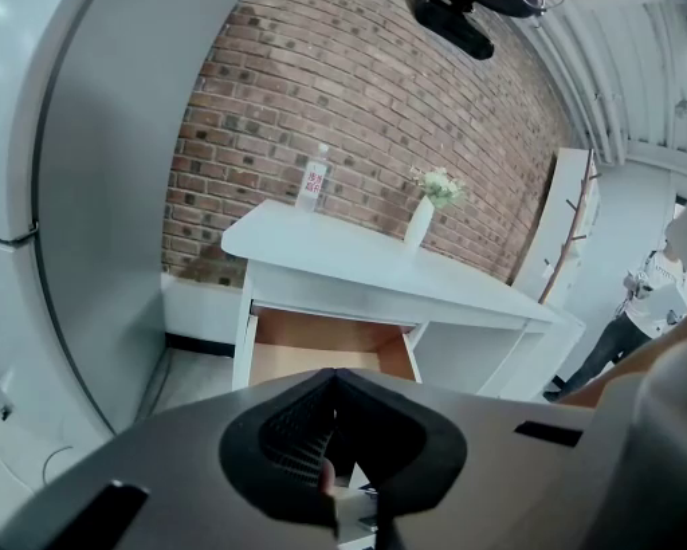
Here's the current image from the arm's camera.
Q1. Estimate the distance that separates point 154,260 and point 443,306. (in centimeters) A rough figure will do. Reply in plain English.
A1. The distance separating point 154,260 and point 443,306 is roughly 83 centimeters.

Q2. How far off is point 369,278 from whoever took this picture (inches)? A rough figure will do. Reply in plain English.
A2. Point 369,278 lies at roughly 8 inches from the camera.

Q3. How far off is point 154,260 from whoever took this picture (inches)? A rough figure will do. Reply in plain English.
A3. Seen from the camera, point 154,260 lies at a depth of 20 inches.

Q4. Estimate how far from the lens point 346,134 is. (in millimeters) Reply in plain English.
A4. From the viewpoint of this photo, point 346,134 is 651 millimeters away.

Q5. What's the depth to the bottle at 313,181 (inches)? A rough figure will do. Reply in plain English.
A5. The bottle at 313,181 has a depth from the camera of 23 inches.

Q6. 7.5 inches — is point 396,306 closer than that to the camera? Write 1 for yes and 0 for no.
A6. 0

